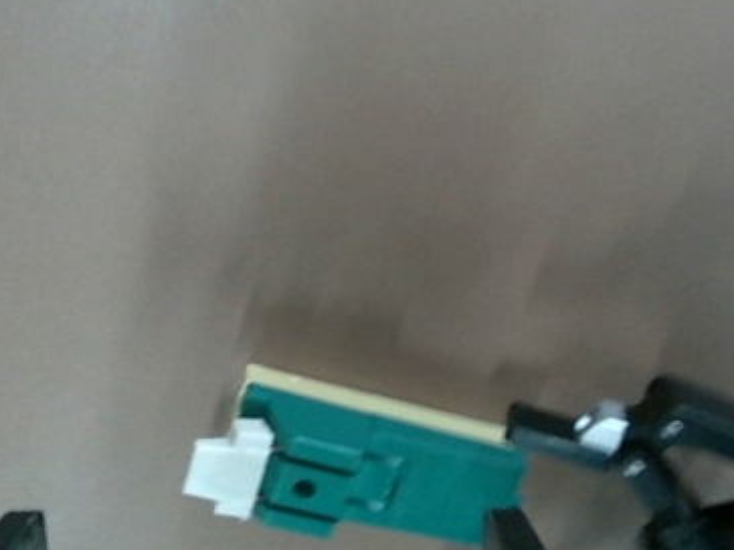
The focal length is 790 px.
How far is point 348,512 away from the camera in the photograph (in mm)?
319

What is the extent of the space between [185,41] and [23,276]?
113mm

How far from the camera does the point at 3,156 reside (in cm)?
28.5

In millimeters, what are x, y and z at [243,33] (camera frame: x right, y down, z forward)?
(-45, -88, 279)

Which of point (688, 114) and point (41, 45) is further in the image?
point (688, 114)

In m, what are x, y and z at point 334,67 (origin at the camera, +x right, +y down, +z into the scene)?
(-0.012, -0.077, 0.287)

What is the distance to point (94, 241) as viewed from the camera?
300 mm

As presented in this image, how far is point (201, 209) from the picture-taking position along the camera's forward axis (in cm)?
30.0

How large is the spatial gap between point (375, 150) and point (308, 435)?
0.11 m

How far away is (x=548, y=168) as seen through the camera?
1.014 ft

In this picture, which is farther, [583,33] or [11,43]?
[583,33]

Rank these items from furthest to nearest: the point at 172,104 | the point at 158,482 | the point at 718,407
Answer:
1. the point at 158,482
2. the point at 172,104
3. the point at 718,407

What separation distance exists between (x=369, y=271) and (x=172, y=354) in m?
0.09

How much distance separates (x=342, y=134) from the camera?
295 millimetres

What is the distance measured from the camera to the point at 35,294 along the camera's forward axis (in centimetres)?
30.5

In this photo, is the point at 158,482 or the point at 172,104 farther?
the point at 158,482

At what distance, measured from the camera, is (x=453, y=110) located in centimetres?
29.7

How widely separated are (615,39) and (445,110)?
0.07 m

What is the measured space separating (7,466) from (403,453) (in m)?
0.17

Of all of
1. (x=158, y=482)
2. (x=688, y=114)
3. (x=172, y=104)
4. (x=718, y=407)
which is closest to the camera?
(x=718, y=407)

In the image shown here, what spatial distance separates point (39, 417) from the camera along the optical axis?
0.32 metres

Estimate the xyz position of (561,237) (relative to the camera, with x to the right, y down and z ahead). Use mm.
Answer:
(78, -15, 320)

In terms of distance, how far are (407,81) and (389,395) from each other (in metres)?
0.13
